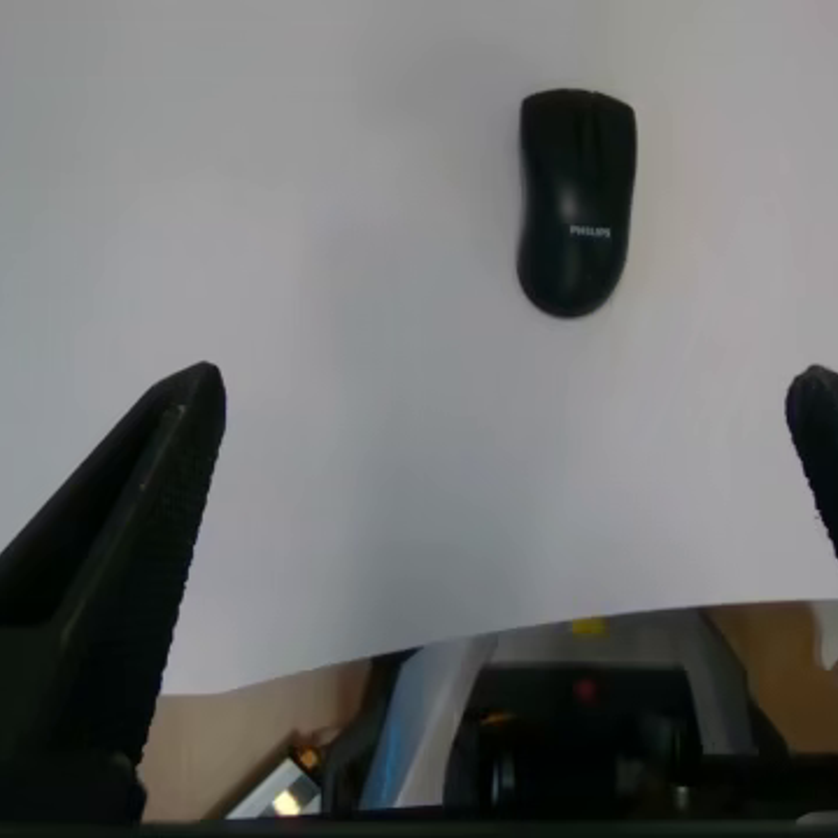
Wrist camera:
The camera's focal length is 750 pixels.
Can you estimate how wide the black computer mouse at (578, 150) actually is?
It's about 4.9 centimetres across.
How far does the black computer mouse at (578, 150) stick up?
I'd say 3.6 centimetres.
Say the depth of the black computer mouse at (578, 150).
Its depth is about 35.7 centimetres.
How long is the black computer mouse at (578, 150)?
Around 10.6 centimetres long.
